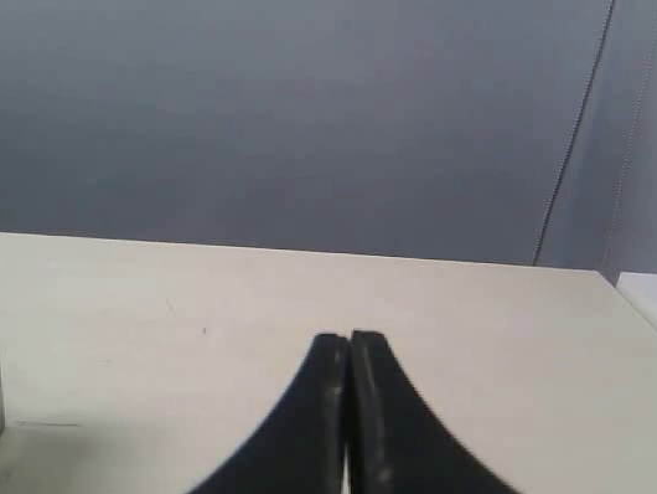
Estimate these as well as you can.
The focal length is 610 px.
how much further is the point at (x=229, y=46) than the point at (x=16, y=379) from the cam
The point at (x=229, y=46) is 392 millimeters farther back.
how much further is the point at (x=174, y=66) than the point at (x=409, y=360) from the cam
The point at (x=174, y=66) is 342 millimeters farther back.
how much further is the point at (x=445, y=123) than the point at (x=53, y=479) from the cam
The point at (x=445, y=123) is 526 millimeters farther back.
please estimate depth for the point at (x=99, y=134)
Its depth is about 911 millimeters.
Any idea how far the point at (x=229, y=46) is from the point at (x=16, y=379)?
That's roughly 553 millimeters.
